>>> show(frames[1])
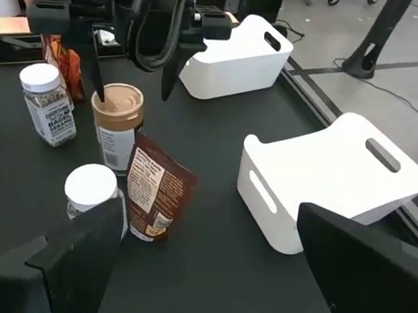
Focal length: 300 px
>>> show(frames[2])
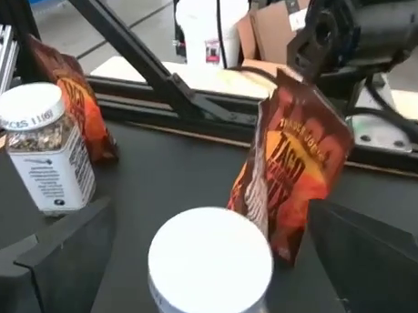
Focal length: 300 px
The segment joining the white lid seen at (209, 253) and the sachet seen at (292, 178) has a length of 100 millimeters.
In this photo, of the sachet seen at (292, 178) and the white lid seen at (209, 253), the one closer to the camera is the white lid.
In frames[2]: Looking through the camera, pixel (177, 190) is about 276 millimeters away.
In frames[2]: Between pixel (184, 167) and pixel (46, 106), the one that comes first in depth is pixel (46, 106).
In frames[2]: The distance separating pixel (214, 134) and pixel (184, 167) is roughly 62 millimeters.
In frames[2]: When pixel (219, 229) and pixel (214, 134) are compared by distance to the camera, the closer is pixel (219, 229).
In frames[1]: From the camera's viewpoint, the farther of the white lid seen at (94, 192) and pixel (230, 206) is pixel (230, 206).
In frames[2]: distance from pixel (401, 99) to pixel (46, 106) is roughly 426 millimeters
